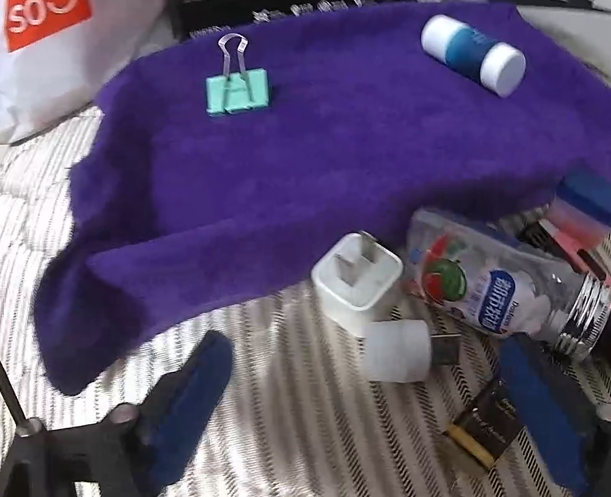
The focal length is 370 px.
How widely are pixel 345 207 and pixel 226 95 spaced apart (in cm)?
14.7

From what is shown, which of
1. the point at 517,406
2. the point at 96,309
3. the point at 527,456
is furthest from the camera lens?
the point at 96,309

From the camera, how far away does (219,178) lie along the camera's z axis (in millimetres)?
205

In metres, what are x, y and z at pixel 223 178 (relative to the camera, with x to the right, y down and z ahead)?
(-0.047, -0.039, 0.204)

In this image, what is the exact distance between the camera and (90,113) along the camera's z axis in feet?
0.965

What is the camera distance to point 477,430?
0.108 metres

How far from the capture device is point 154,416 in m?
0.074

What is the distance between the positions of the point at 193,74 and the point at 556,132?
0.875 feet

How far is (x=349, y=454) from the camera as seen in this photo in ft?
0.397

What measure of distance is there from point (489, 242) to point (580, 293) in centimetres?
3.7

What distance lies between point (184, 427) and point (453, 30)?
0.908 feet

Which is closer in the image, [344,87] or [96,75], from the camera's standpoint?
[344,87]

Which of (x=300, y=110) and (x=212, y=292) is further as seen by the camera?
(x=300, y=110)

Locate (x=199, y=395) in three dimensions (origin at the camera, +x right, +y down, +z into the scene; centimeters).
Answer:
(-2.9, 3.8, 8.9)

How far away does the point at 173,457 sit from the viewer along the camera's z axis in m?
0.071

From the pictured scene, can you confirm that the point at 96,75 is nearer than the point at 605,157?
No

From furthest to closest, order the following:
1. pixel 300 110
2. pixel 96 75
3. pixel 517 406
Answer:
1. pixel 96 75
2. pixel 300 110
3. pixel 517 406

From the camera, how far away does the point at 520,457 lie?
106 millimetres

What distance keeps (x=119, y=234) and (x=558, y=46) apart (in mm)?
318

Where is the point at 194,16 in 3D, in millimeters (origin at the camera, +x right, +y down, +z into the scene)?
(-117, -219, 299)

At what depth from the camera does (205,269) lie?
14.7cm

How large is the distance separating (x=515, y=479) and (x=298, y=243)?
0.410 feet

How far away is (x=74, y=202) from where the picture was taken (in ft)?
0.532
